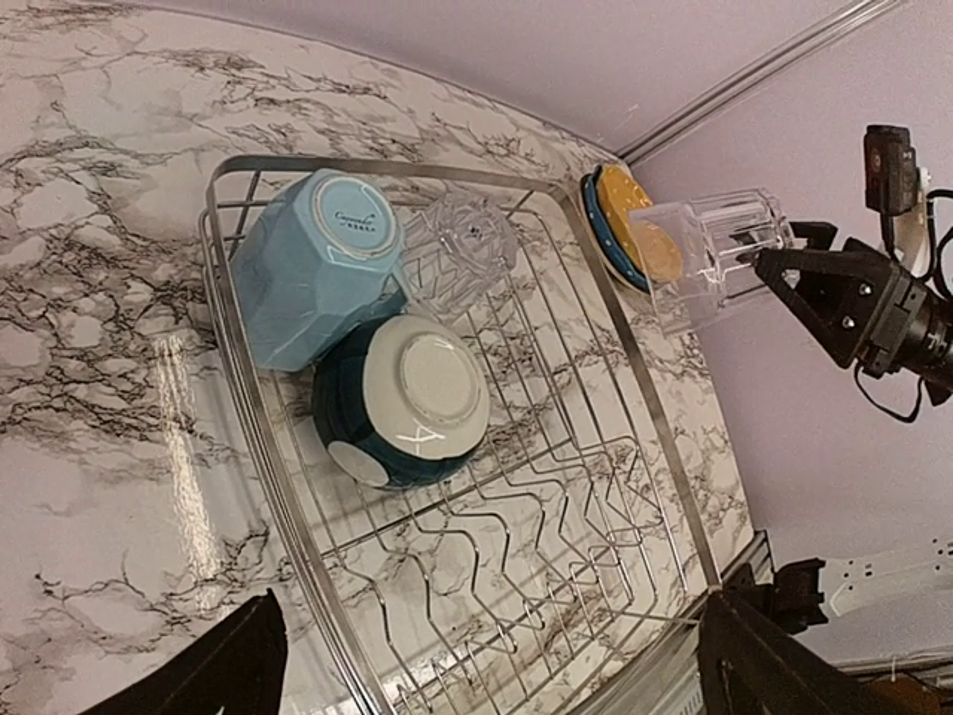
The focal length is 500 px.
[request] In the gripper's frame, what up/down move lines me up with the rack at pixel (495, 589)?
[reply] Down by 224 mm.
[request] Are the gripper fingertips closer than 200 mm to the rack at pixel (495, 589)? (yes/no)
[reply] No.
